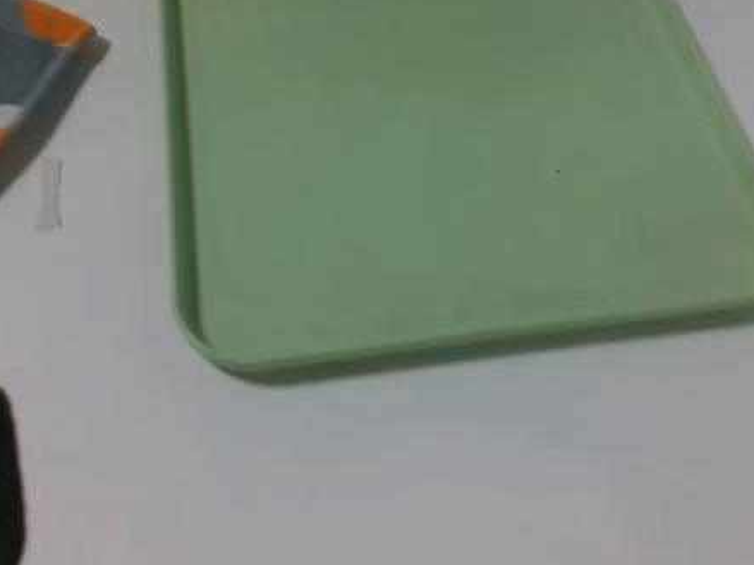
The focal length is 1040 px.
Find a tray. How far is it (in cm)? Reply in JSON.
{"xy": [450, 66], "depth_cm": 50.3}
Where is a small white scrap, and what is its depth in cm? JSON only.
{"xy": [50, 194], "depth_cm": 45.5}
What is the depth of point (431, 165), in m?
0.465
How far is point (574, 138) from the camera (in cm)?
47.7
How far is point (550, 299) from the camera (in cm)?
42.4
